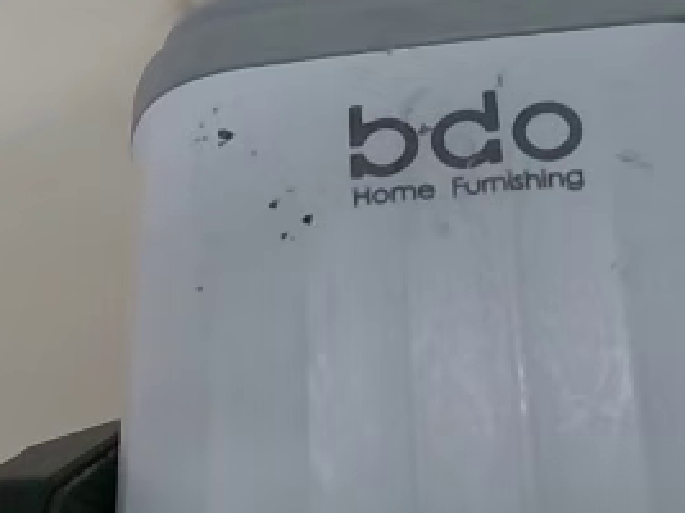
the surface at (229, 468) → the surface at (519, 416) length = 1 inch.
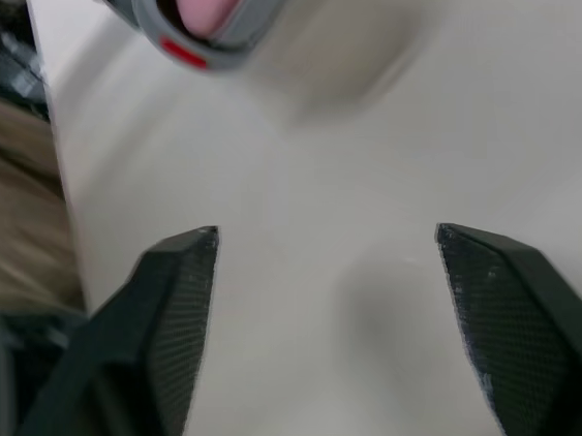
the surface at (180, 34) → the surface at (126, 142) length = 6 inches.
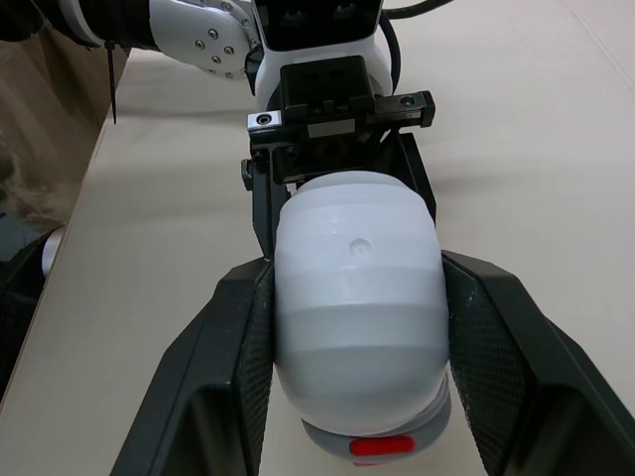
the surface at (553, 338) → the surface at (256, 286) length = 2 inches.
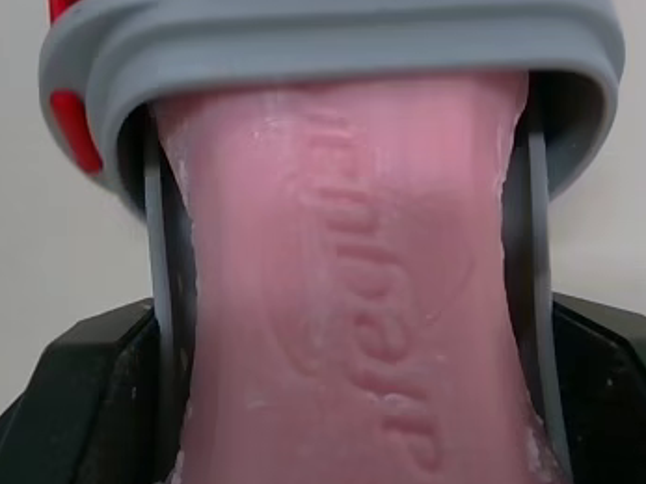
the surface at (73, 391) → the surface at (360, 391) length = 1 inch.
